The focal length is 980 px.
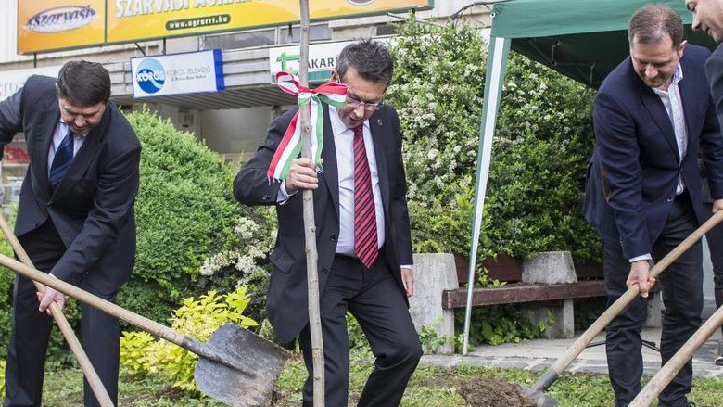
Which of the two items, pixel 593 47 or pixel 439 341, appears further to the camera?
pixel 593 47

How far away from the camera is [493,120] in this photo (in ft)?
22.7

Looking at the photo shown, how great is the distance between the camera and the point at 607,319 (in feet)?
14.5

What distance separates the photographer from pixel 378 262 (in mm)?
4130

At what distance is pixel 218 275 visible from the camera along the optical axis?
749 cm

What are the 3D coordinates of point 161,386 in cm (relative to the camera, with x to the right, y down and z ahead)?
(-126, 115, 625)

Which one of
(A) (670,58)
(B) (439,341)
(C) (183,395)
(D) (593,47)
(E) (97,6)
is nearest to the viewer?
(A) (670,58)

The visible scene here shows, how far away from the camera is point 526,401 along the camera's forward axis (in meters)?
4.87

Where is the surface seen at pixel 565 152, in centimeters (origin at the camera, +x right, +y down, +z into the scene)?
(178, -45, 853)

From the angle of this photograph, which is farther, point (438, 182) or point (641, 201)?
point (438, 182)

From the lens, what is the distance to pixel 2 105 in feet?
16.8

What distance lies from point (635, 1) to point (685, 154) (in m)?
2.51

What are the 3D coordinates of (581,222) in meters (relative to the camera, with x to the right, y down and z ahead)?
(1.93, 0.16, 8.59)

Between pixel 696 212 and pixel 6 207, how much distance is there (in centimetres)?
601

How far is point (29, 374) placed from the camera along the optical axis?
16.2 feet

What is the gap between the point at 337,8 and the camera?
12.8 meters

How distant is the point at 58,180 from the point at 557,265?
4.55 meters

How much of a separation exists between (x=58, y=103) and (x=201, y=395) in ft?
6.86

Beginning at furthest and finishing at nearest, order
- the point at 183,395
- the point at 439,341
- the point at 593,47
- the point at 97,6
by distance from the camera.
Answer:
the point at 97,6 > the point at 593,47 > the point at 439,341 > the point at 183,395

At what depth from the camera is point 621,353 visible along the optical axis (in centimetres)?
453

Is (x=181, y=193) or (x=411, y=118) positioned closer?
(x=181, y=193)

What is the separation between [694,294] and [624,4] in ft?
9.00

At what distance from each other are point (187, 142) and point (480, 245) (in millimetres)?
2432
